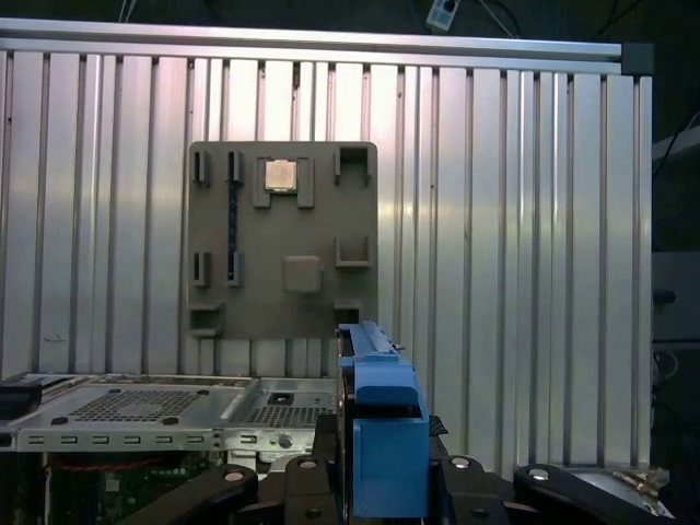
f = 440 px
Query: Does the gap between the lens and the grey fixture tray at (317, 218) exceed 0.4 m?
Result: Yes.
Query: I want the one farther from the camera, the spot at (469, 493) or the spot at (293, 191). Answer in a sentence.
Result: The spot at (293, 191) is more distant.
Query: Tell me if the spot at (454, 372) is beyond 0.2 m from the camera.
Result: Yes.
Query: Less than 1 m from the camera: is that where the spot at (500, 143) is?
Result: Yes.
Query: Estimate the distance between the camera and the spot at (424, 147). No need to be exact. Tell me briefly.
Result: 0.50 m or so.
